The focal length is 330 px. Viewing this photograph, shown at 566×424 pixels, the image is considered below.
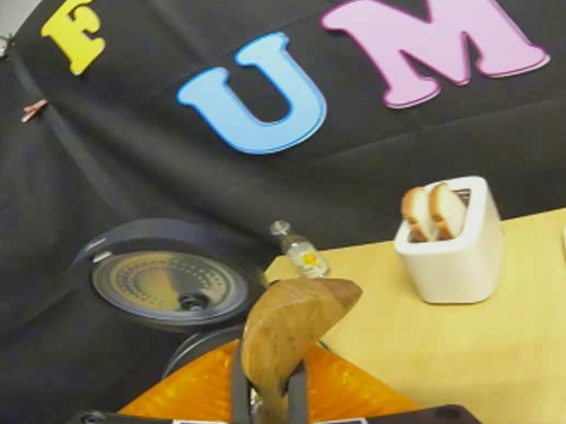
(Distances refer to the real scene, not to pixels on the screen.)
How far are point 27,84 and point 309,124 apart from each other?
907 mm

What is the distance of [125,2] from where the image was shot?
1.845 ft

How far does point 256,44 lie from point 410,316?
2.156ft

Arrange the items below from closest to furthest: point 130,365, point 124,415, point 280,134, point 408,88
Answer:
1. point 124,415
2. point 408,88
3. point 280,134
4. point 130,365

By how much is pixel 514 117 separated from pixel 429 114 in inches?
7.39

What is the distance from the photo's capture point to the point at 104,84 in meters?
0.77

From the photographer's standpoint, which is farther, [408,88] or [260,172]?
[260,172]

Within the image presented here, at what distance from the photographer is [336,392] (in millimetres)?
92

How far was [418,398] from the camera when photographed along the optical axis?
34.6 centimetres

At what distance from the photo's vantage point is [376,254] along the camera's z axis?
74.2 centimetres

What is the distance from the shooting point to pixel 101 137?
2.694ft

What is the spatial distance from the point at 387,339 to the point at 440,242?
0.21 metres

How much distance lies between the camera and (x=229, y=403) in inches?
3.35

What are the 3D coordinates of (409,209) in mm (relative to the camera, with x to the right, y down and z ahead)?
(183, -5, 454)

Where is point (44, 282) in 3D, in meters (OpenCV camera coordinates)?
(-0.820, 0.265, 0.882)

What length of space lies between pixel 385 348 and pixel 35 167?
3.537ft

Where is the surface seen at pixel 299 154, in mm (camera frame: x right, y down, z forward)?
(39, -152, 758)

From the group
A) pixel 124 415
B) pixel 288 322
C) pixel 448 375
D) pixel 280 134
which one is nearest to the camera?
pixel 124 415

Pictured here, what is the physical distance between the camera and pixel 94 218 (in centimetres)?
88.3

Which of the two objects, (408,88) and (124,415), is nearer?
(124,415)

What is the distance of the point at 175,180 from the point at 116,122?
0.26 meters

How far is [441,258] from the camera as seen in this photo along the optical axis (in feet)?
1.35

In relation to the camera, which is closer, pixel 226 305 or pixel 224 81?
pixel 226 305
